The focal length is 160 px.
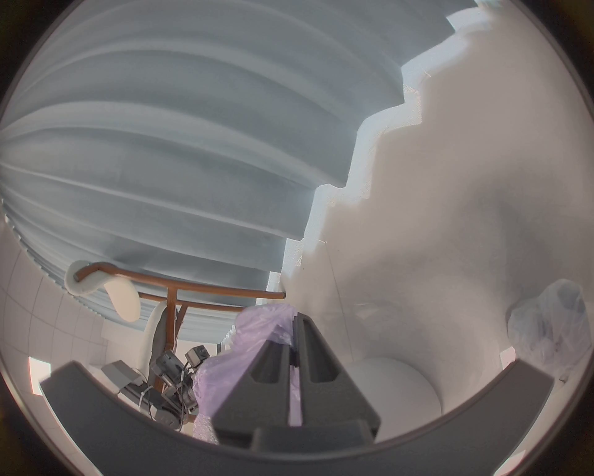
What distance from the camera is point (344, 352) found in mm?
271

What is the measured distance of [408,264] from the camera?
0.203 m

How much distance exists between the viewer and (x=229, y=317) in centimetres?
111.7

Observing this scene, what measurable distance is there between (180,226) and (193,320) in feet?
3.908

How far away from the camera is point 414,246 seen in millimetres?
198

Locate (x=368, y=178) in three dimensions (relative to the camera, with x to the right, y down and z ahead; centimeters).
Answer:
(14.7, -12.1, 30.0)

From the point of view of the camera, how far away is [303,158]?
0.287 m

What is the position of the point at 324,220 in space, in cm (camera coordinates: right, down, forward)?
(7.6, -5.0, 43.8)

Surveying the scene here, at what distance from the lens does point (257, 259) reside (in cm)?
53.6

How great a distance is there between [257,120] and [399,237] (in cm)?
30.9

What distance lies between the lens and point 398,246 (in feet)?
0.734

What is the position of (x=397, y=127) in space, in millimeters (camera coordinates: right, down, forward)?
(201, -221, 248)

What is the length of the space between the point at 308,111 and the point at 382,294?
37.1 centimetres

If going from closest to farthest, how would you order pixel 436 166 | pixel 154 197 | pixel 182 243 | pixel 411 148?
pixel 436 166, pixel 411 148, pixel 154 197, pixel 182 243

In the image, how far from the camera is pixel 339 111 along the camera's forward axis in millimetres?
292

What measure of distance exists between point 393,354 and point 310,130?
0.419 meters

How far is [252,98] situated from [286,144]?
0.111 metres

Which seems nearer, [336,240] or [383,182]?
[383,182]

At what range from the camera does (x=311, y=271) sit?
1.463 ft

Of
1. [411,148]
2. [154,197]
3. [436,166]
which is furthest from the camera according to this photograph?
[154,197]

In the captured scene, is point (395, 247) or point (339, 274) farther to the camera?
point (339, 274)

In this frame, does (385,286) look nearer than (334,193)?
Yes

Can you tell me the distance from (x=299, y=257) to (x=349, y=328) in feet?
0.938
